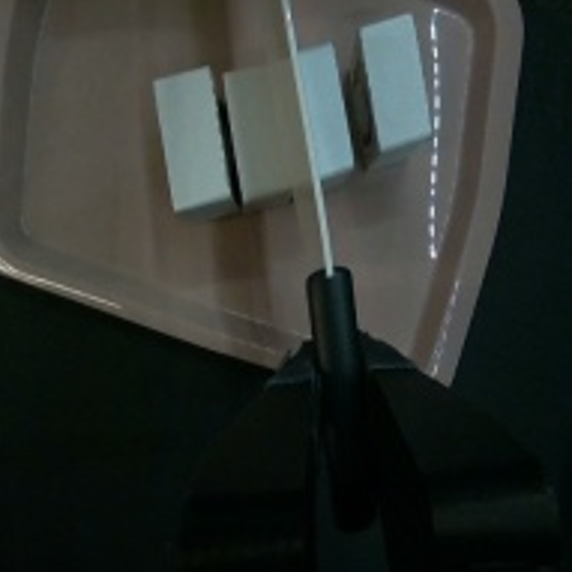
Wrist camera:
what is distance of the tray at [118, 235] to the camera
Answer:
0.231 metres
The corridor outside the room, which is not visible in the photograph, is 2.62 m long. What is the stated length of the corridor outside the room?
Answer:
2.62 m
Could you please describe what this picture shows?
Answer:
A dark gripper holds a black-handled tool with a thin, pale blade over a row of whitish blocks on a pinkish tray, against a dark background.
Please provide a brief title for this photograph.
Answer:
Blade Over Pale Blocks
